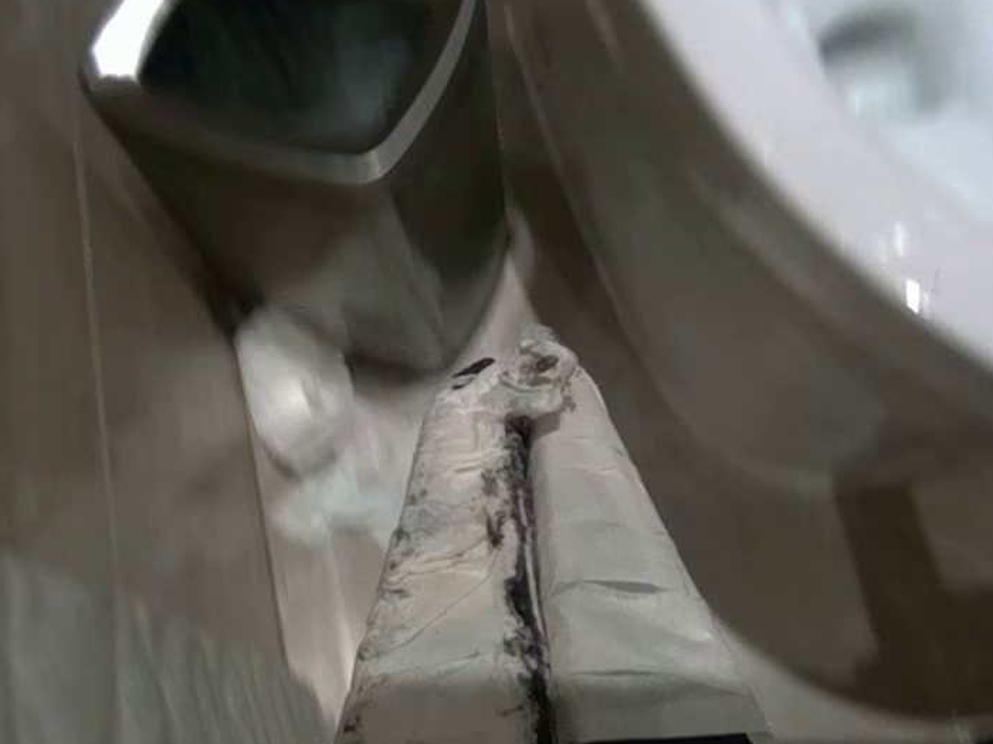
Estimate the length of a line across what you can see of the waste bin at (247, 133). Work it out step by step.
Actual span ≈ 28.1 cm
Opposite edges: (98, 111), (499, 172)
Apparent span = √((499 - 98)² + (172 - 111)²) = 406 px
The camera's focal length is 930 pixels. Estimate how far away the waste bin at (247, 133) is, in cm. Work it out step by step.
Distance = focal length · actual span / apparent span = 930 · 28.1 / 406 = 64.4 cm
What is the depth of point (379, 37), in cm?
61.5
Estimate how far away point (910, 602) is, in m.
0.668
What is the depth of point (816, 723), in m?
0.649
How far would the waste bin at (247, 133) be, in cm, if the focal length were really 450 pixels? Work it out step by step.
Distance = focal length · actual span / apparent span = 450 · 28.1 / 406 = 31.1 cm
